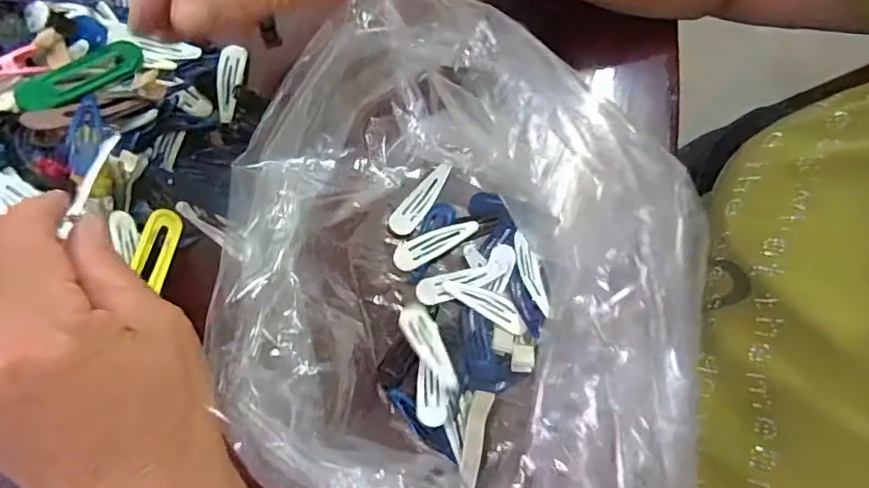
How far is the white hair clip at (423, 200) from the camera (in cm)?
28.0
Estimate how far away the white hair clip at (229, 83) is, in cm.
28.5
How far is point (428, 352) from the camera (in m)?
0.253
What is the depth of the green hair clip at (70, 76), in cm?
25.4
